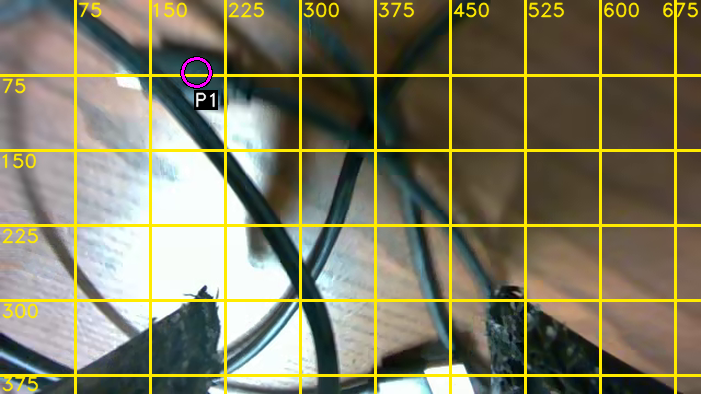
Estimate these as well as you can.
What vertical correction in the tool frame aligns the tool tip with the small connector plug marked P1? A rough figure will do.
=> 6 centimeters up
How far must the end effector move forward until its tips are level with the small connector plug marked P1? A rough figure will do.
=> 2 centimeters
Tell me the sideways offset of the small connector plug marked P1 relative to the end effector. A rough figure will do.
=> 4 centimeters left
